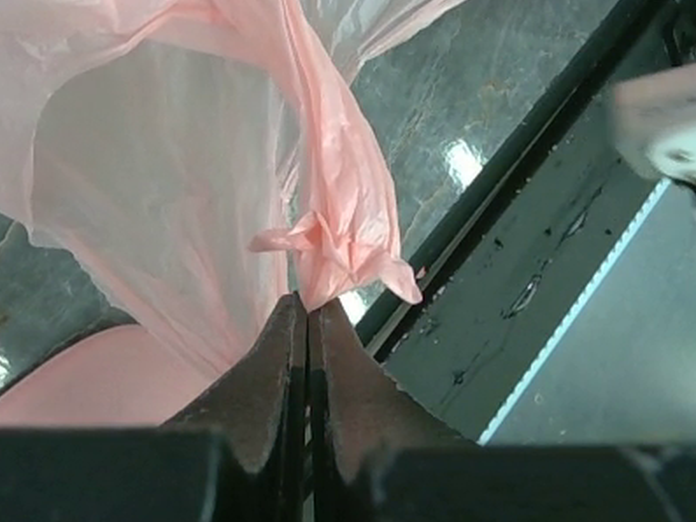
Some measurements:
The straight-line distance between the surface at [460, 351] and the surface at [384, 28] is 309 millimeters.
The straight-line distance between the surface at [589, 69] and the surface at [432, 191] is 181 millimeters.
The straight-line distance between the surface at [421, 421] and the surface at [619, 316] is 537 millimeters.
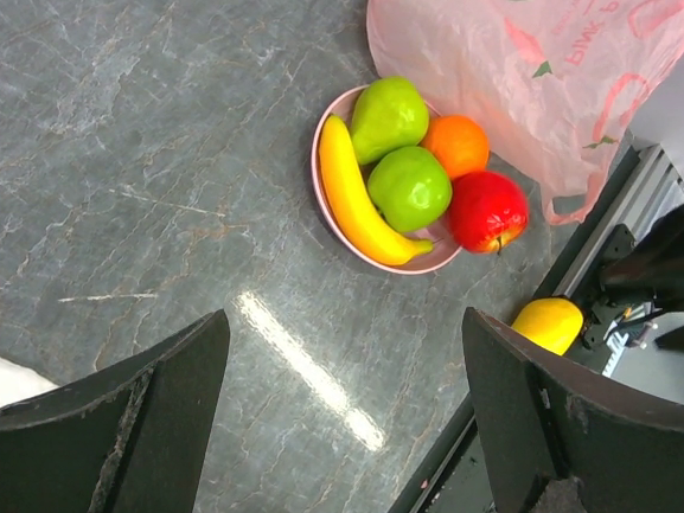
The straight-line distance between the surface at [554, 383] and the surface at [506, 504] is 40 millimeters.
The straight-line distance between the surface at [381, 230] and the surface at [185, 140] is 191 millimeters.
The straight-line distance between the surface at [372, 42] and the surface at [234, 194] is 224 millimeters.
